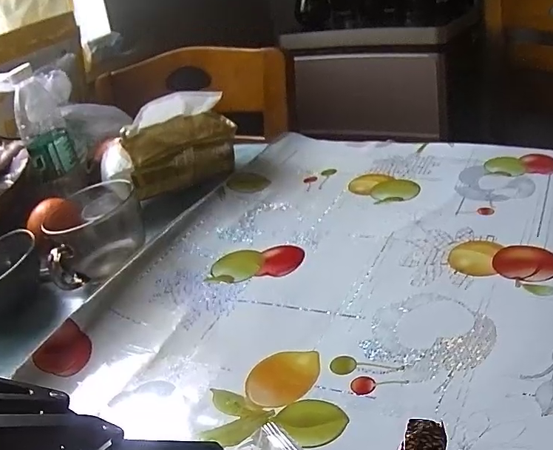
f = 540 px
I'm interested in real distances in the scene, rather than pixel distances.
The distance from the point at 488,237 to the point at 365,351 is 186 mm.
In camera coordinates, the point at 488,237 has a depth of 494 mm.
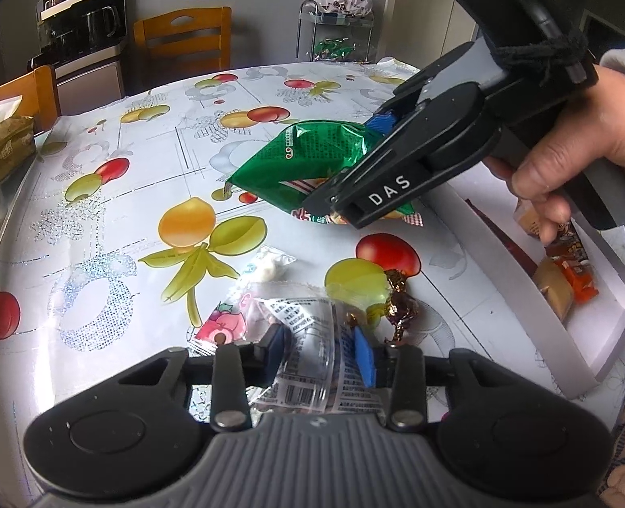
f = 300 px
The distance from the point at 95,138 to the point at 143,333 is 366 mm.
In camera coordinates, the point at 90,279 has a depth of 195 mm.
